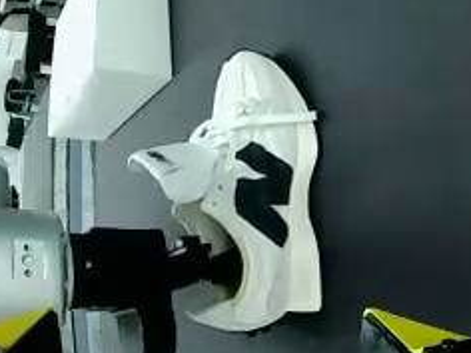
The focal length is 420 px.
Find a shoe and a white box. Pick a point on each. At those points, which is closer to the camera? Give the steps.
Shoe: at (236, 182), depth ≈ 37.8 cm
White box: at (112, 50), depth ≈ 64.2 cm
Compare the depths: 37.8 < 64.2
Answer: shoe
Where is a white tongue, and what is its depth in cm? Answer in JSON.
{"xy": [184, 166], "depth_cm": 37.8}
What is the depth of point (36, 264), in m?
0.267
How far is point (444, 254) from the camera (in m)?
0.282
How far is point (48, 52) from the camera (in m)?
3.540
